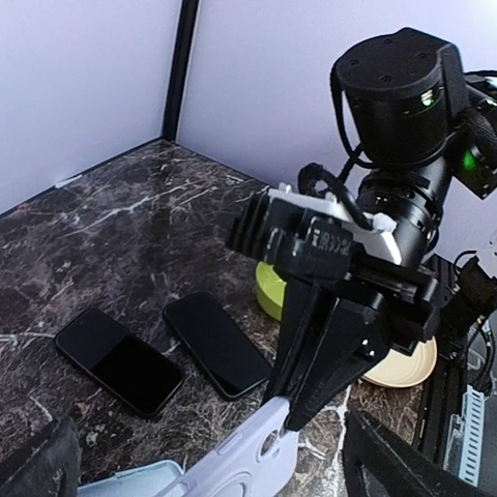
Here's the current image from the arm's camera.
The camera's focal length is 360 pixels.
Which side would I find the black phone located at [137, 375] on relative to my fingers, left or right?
left
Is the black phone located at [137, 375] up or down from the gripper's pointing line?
down
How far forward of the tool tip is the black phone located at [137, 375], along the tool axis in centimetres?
22.0 cm
